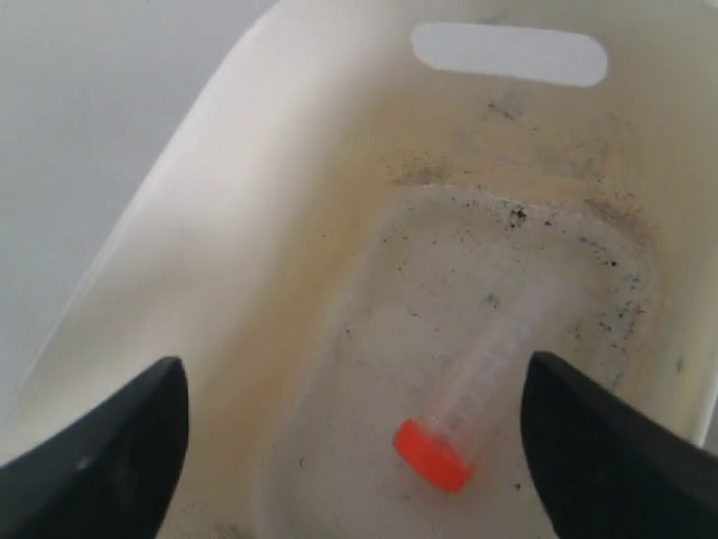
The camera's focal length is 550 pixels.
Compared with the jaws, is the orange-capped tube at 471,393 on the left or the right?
right

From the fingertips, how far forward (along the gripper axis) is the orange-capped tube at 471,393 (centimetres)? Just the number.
12.0

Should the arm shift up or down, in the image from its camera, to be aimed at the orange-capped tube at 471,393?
down

